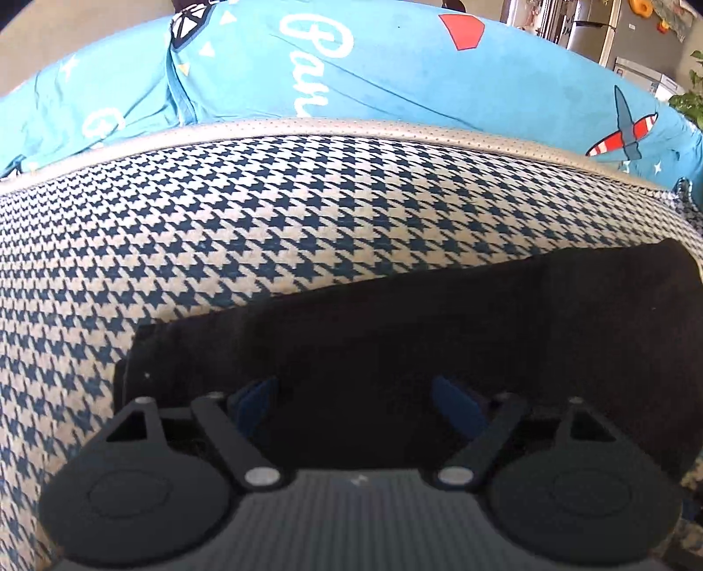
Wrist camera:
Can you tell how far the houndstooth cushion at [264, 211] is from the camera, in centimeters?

About 22.7 centimeters.

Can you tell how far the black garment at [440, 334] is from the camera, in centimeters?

About 16.4 centimeters.

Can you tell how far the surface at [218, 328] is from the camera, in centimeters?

About 15.9 centimeters.

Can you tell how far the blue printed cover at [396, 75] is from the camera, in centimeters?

About 30.1 centimeters.

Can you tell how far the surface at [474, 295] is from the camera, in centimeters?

About 17.5 centimeters.

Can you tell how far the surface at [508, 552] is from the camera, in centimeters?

About 3.7 centimeters.

